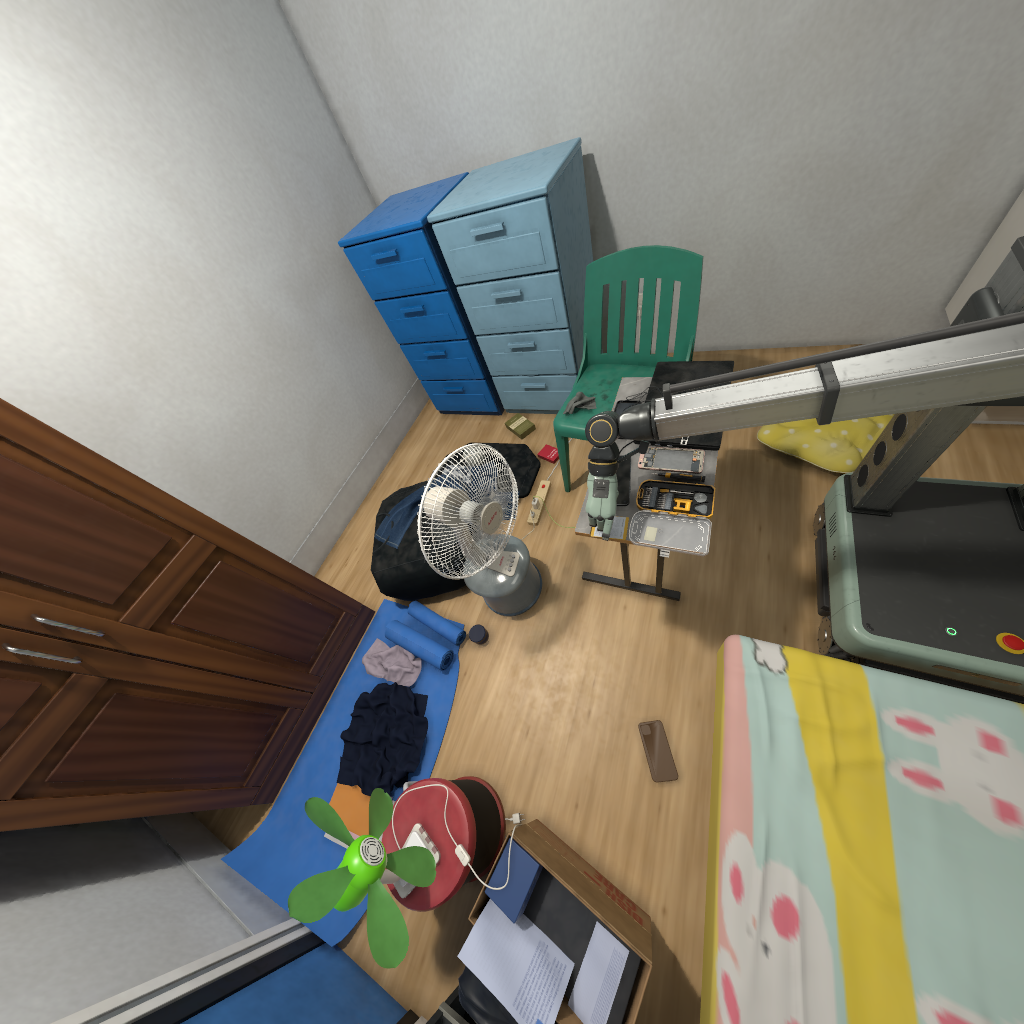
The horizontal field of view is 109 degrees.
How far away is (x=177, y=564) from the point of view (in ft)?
3.280

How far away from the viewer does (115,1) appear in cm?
108.7

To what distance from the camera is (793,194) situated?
1.407 m

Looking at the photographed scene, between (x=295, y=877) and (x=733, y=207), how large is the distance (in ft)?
9.689

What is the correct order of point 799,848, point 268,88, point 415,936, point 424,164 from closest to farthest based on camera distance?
point 799,848
point 415,936
point 268,88
point 424,164

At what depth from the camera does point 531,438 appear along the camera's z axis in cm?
204.5

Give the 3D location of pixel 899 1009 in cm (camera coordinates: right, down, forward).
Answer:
(65.5, 84.0, 61.3)

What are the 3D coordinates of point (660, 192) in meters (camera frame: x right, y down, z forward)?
(0.629, -1.353, 1.536)

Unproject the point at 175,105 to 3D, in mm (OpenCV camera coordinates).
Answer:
(-1143, -1380, 1231)

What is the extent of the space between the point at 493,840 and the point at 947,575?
141.6cm

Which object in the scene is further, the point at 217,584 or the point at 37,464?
the point at 217,584

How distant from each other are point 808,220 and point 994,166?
0.479 m

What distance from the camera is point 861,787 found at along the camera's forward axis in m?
0.763

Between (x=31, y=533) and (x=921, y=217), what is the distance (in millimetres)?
2836

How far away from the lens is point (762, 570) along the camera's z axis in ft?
4.312

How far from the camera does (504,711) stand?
4.284ft

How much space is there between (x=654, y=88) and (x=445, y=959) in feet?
9.399

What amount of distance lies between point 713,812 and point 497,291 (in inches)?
74.98

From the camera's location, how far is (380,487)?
2.193 metres

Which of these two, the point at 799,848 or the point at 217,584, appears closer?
the point at 799,848

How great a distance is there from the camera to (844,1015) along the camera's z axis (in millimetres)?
624

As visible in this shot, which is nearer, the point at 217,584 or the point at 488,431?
the point at 217,584

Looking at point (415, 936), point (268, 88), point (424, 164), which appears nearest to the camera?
point (415, 936)
